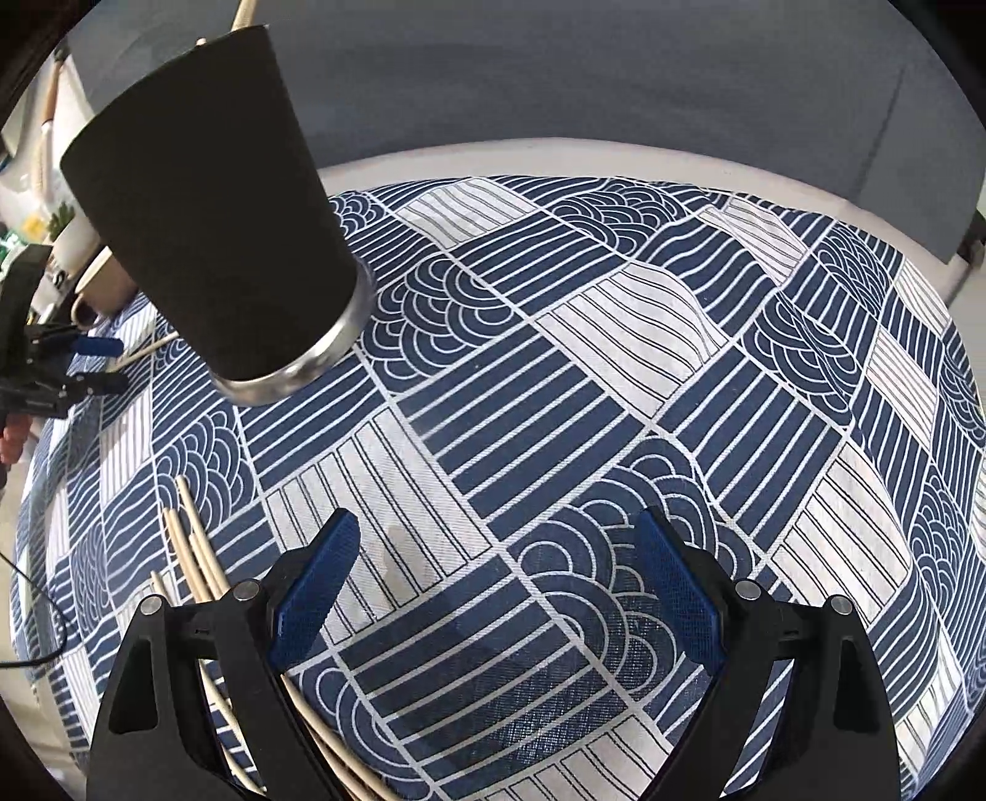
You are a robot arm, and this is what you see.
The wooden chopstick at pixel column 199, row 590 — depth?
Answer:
12.0 cm.
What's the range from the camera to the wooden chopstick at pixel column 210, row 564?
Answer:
12.7 cm, roughly.
